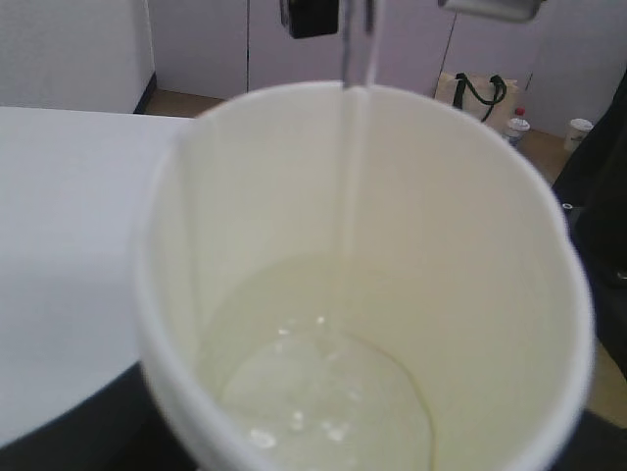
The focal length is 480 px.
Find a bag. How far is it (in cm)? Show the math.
Pixel: (488, 98)
Edges: (443, 72), (514, 110)
Span in pixels = sqrt((514 - 443)**2 + (110 - 72)**2) = 81 px
Real span ~ 33.9 cm
Depth = focal length * real span / span in pixels = 480 * 33.9 / 81 = 200.9 cm
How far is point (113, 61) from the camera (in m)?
1.389
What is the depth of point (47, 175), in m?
0.367
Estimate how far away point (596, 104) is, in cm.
207.2
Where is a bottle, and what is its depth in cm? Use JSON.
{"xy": [516, 127], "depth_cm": 192.4}
